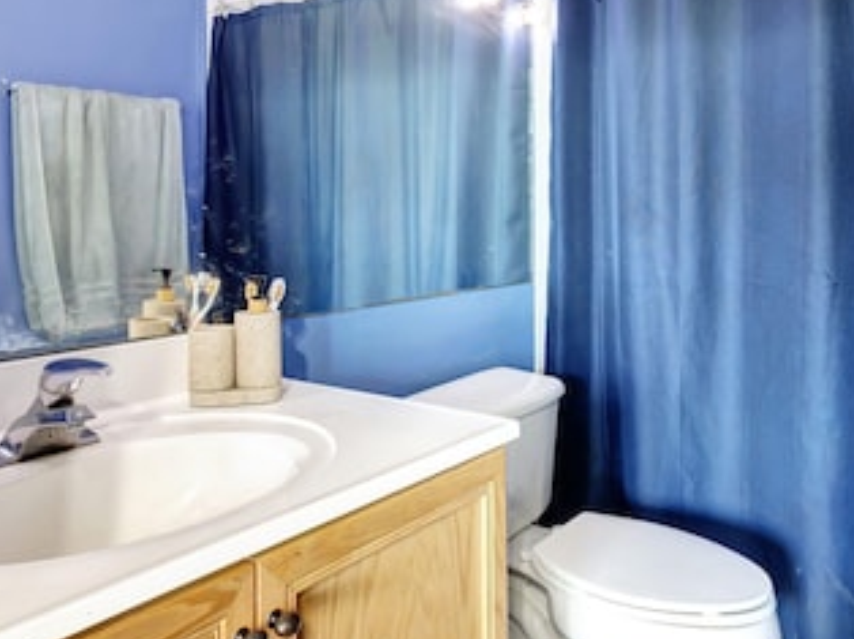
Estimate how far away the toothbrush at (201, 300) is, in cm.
118.5
